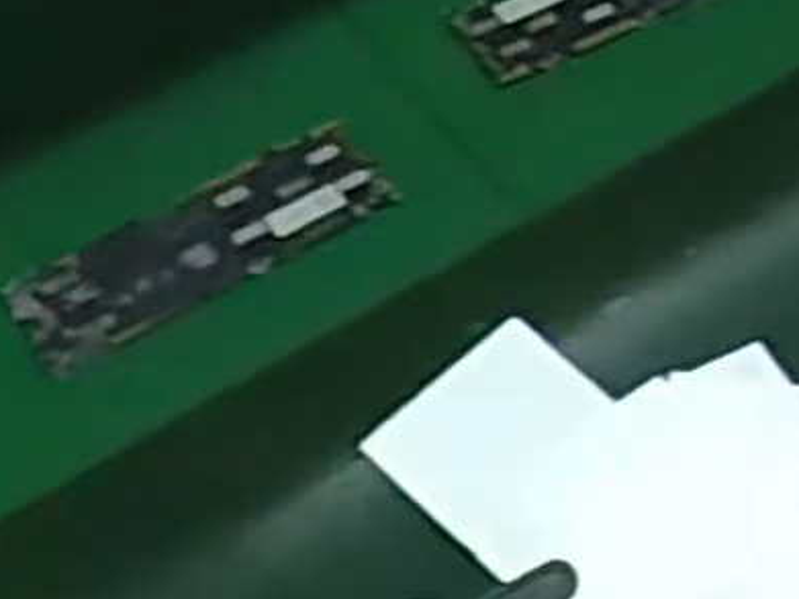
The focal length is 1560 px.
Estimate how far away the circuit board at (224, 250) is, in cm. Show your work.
Edge pixels: (23, 340), (371, 160)
Actual span: about 12.7 cm
Span in pixels = sqrt((371 - 23)^2 + (340 - 160)^2) = 392 px
Depth = focal length * actual span / span in pixels = 1560 * 12.7 / 392 = 50.5 cm
